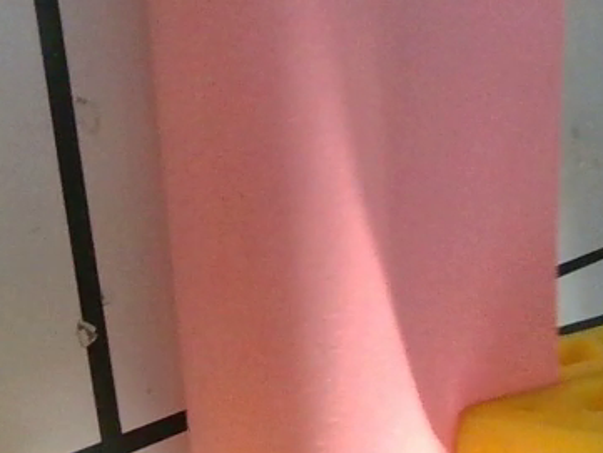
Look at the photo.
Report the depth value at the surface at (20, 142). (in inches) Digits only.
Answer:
3.8
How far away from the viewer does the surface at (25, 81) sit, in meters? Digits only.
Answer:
0.098
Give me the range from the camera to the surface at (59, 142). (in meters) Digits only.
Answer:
0.102
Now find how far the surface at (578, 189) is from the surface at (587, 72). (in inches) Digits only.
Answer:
1.4
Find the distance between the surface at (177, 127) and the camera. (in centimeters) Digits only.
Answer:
11.0
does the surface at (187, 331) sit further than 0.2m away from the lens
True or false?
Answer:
False
